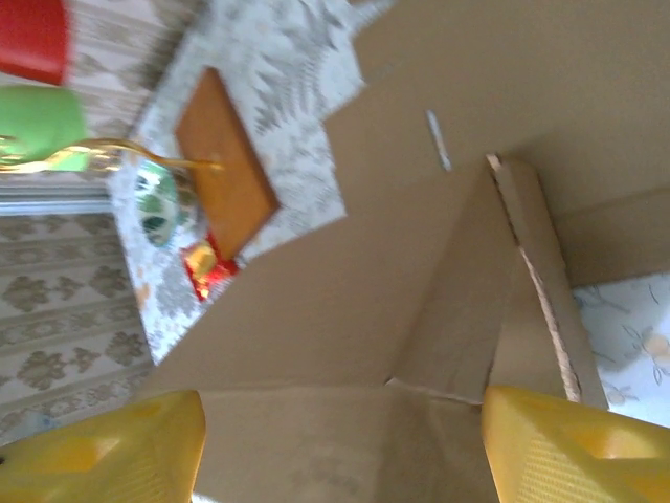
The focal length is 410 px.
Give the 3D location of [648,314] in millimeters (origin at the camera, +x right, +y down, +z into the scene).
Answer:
(183, 38, 238)

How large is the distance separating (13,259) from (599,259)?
0.90m

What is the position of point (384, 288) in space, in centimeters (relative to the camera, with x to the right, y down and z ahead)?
(2.2, 1.8, 19.3)

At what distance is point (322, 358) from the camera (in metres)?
0.17

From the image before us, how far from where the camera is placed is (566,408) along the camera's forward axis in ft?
0.25

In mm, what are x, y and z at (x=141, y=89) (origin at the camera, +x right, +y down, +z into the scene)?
(-308, -253, 636)

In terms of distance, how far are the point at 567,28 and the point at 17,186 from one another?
2.918ft

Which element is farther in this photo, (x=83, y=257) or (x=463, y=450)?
(x=83, y=257)

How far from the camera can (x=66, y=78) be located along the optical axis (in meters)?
0.39

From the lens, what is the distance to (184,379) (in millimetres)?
259

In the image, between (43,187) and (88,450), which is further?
(43,187)

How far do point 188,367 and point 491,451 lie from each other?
227 millimetres

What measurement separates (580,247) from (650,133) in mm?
74

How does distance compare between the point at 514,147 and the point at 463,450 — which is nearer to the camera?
the point at 463,450

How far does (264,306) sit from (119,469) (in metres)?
0.21

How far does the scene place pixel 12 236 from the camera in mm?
749

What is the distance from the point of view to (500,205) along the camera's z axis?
0.758ft

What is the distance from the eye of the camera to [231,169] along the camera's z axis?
1.584 feet

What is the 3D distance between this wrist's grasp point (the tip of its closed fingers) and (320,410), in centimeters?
6.3

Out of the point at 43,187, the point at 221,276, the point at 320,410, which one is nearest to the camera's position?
the point at 320,410

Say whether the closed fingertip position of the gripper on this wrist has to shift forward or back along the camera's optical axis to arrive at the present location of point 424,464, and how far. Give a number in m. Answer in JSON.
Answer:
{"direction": "forward", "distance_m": 0.024}

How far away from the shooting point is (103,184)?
2.784 feet

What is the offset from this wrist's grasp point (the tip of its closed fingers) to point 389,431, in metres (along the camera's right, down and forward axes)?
(0.015, 0.020, 0.033)

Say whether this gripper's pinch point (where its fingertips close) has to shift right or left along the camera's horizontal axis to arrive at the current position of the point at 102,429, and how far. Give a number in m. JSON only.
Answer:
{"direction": "left", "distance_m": 0.043}

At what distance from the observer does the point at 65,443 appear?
69mm

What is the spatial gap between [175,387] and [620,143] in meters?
0.31

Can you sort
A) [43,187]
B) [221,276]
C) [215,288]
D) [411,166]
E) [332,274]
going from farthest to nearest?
1. [43,187]
2. [215,288]
3. [221,276]
4. [411,166]
5. [332,274]
